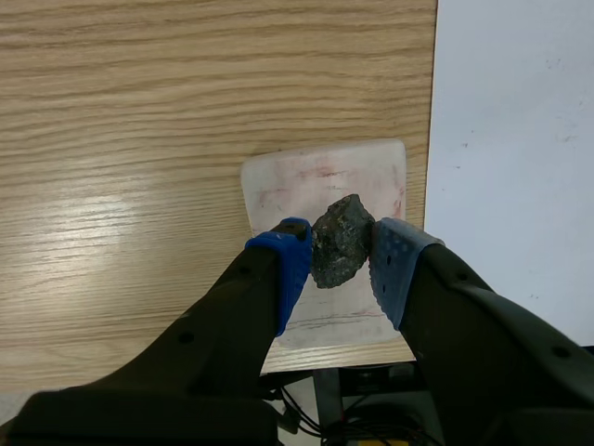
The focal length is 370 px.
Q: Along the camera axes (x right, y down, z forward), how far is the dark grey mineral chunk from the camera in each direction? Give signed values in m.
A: 0.015, 0.001, 0.132
